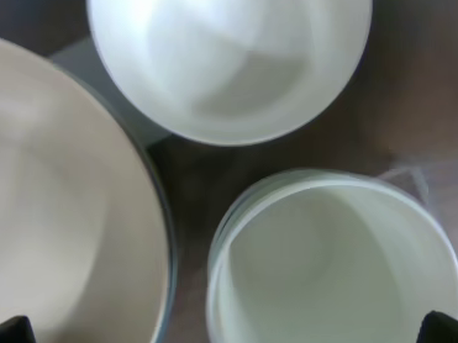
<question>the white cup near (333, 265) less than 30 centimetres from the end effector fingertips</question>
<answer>Yes.</answer>
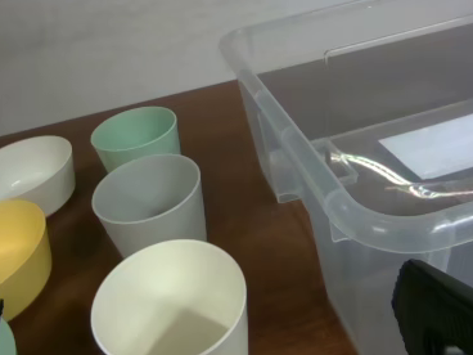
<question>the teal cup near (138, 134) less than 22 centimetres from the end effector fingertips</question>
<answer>No.</answer>
